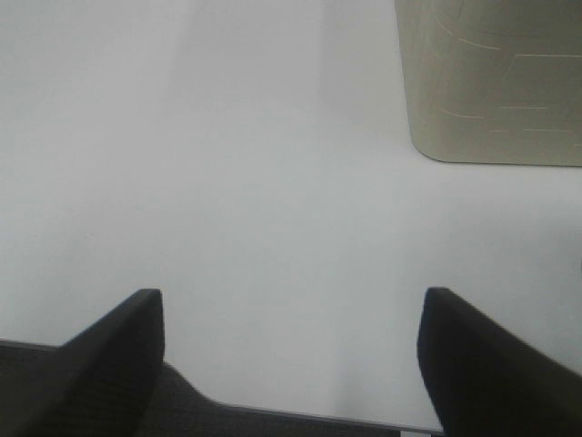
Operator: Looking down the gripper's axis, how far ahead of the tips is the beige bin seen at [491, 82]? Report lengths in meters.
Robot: Roughly 0.230 m.
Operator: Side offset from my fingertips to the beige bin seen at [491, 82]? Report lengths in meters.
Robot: Right by 0.147 m.
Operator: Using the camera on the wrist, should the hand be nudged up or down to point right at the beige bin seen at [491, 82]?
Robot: Up.
